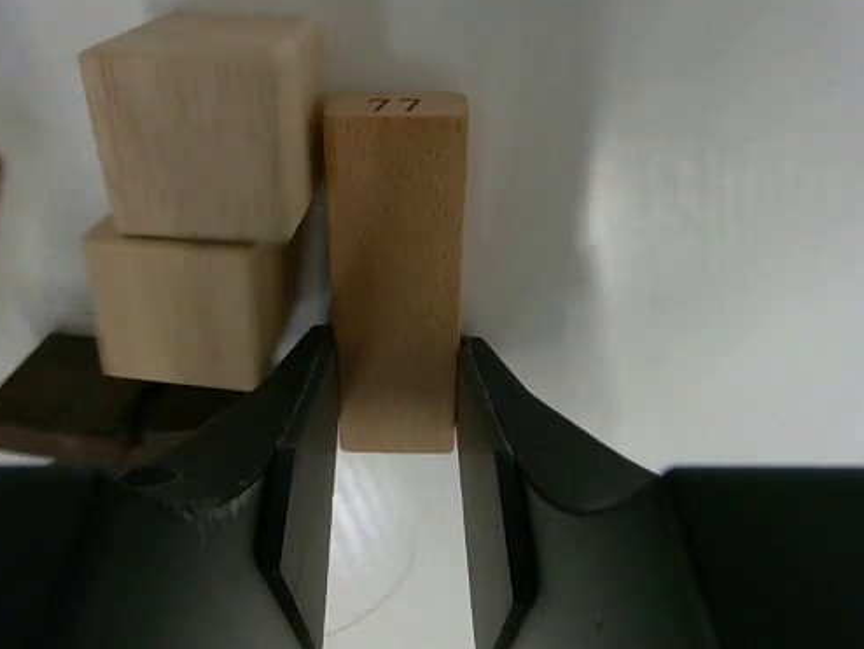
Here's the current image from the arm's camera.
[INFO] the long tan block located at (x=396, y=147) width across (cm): 2.3
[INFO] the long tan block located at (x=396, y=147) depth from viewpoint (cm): 11.2
